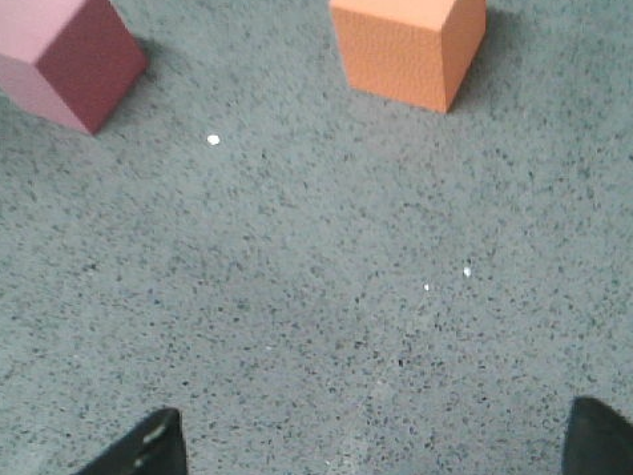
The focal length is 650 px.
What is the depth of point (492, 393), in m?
0.291
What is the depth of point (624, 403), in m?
0.282
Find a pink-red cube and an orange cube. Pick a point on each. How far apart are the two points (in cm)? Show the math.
Pink-red cube: pixel (45, 35), depth ≈ 34.2 cm
Orange cube: pixel (408, 25), depth ≈ 31.3 cm
Difference in the image plane ≈ 18.7 cm
Depth difference = 34.2 - 31.3 = 2.9 cm
Total distance = sqrt(difference in the image plane^2 + depth difference^2) = sqrt(18.7^2 + 2.9^2) = 18.9 cm
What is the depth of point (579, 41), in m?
0.370
